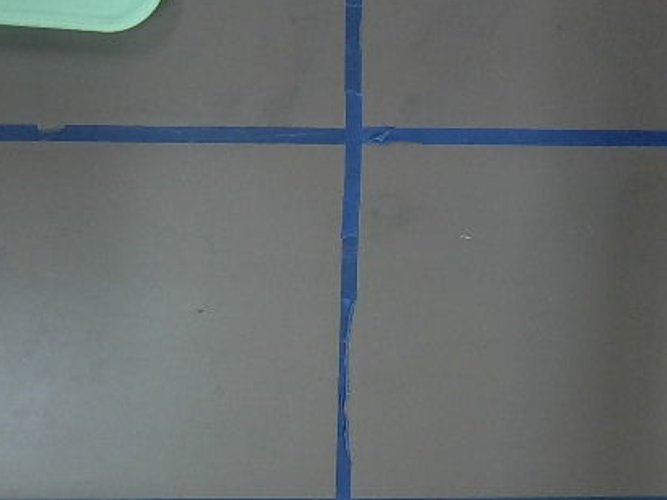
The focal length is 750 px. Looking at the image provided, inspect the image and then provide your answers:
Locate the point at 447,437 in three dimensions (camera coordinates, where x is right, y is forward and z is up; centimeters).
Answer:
(7.3, 48.8, -12.1)

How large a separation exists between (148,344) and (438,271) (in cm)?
18.7

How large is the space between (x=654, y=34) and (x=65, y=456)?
448 mm

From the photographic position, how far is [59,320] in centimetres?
46.1

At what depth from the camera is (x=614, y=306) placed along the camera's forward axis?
1.588 ft

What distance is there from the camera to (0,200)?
449 mm

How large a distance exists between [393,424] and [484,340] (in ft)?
0.260

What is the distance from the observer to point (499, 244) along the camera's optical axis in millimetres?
473

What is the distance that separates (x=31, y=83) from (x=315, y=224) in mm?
188

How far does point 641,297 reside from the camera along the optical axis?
1.590 ft

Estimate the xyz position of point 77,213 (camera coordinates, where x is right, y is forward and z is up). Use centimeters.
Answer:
(-15.6, 45.3, 2.2)

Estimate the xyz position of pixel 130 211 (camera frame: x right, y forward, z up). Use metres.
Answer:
(-0.123, 0.455, 0.023)

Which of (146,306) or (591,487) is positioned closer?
(146,306)

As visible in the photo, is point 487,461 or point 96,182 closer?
point 96,182

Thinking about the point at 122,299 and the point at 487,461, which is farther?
the point at 487,461

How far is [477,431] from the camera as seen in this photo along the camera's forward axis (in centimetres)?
48.9

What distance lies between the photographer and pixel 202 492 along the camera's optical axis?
0.482 meters

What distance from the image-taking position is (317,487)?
0.487m

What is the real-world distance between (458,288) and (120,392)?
0.222 m

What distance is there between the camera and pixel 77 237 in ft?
1.492

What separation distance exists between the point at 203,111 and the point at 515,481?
0.309 metres
